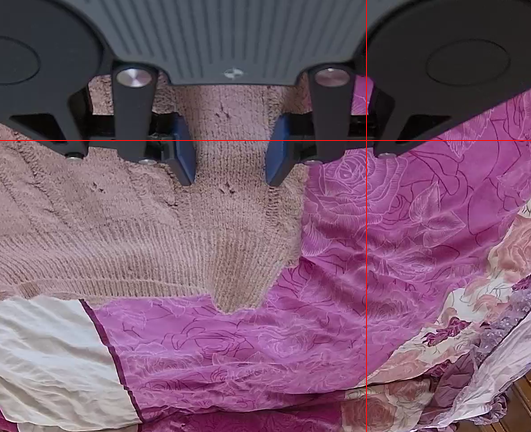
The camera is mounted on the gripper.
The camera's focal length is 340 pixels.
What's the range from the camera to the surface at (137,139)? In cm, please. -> 8.8 centimeters
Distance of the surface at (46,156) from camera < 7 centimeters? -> nope
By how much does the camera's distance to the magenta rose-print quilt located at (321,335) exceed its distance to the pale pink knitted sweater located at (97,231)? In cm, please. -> 18.6 centimeters
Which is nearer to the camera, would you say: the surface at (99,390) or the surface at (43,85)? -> the surface at (43,85)
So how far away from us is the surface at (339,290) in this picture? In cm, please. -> 29.2 centimeters
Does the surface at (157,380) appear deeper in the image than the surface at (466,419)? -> nope
